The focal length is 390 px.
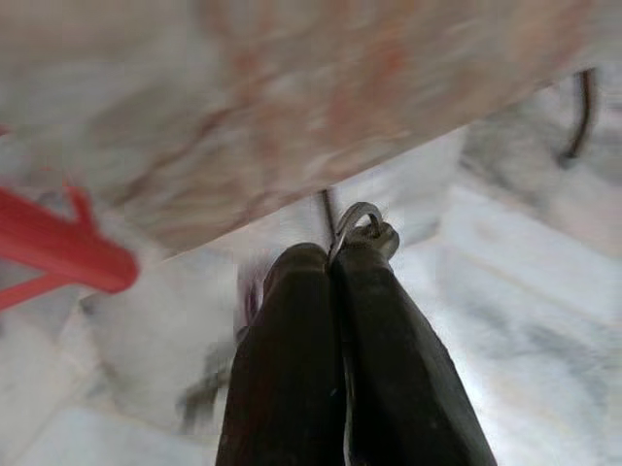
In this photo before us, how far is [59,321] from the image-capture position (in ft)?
2.311

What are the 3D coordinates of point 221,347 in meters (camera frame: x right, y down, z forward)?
(-0.147, 0.196, 0.661)

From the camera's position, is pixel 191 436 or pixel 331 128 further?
pixel 191 436

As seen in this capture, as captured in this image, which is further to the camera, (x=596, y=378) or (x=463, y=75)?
(x=596, y=378)

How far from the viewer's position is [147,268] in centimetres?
72.3

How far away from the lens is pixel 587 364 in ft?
2.034

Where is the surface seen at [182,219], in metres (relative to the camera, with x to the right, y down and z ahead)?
(-0.122, -0.010, 0.380)

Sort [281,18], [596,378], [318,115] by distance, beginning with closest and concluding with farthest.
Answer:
[281,18], [318,115], [596,378]

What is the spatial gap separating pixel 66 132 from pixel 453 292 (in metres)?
0.617

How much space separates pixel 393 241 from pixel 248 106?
182 mm

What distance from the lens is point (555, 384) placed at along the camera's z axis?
61.3 cm

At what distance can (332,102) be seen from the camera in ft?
1.046

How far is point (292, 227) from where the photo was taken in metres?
0.723

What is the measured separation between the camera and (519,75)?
420mm

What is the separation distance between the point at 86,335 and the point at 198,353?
209 millimetres

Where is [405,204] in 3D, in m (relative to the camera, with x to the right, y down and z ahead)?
(0.185, -0.049, 0.746)

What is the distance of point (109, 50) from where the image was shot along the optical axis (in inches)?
7.88

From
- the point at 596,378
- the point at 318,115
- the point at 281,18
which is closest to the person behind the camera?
the point at 281,18

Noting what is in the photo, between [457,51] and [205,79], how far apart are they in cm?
21.9

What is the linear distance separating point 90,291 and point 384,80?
652 millimetres

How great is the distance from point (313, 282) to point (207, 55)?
7.93 inches

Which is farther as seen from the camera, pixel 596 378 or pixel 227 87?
pixel 596 378

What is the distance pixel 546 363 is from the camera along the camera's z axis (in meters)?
0.625
